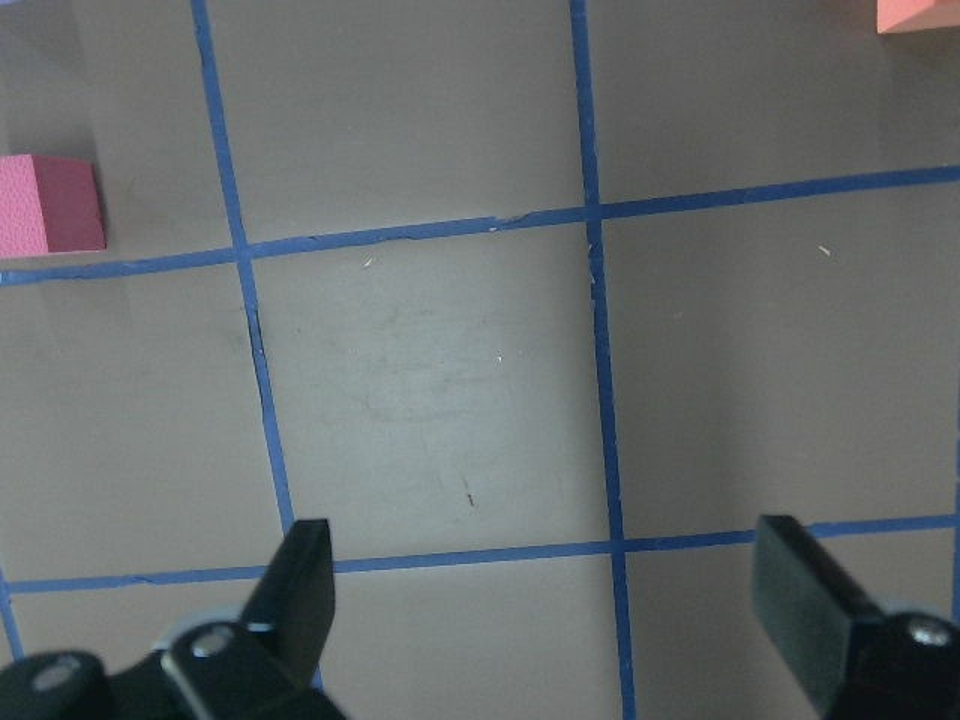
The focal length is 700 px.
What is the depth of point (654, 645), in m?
0.527
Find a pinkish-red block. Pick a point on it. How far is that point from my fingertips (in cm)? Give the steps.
Where the fingertips would meet: at (542, 528), depth: about 15.9 cm
Pinkish-red block: at (48, 194), depth: about 43.5 cm
Forward = object depth - fingertip depth = 43.5 - 15.9 = 27.6 cm
Right of the fingertips: about -28.8 cm
Down from the fingertips: about -14.1 cm
Distance = sqrt(forward^2 + right^2 + down^2) = sqrt(27.6^2 + (-28.8)^2 + (-14.1)^2) = 42.3 cm
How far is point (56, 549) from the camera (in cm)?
54.1
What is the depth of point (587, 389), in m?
0.488
